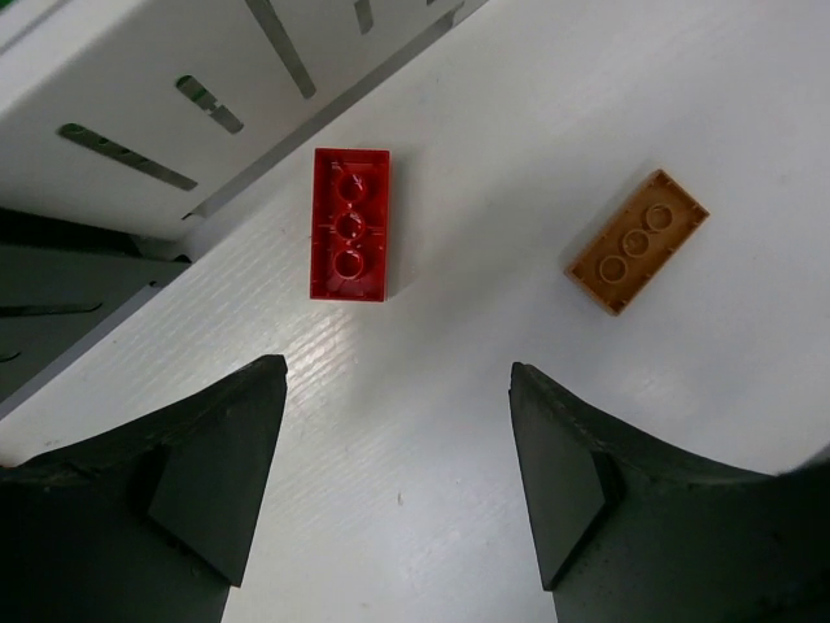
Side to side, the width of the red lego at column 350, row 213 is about 3.1cm.
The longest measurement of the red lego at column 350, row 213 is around 6.3cm.
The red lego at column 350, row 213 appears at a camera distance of 21.5cm.
